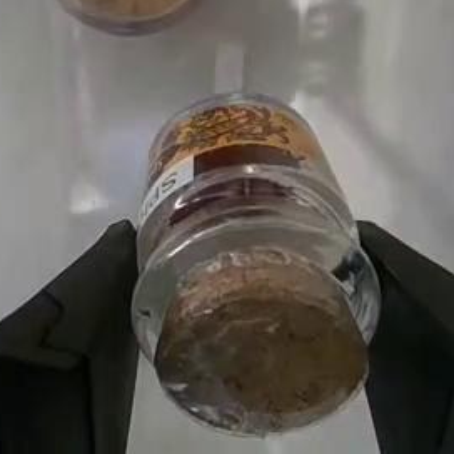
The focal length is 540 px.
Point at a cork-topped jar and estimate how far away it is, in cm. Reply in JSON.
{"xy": [247, 279], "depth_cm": 7.5}
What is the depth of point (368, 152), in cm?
18.3
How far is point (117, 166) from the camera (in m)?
0.185
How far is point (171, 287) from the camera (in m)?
0.081
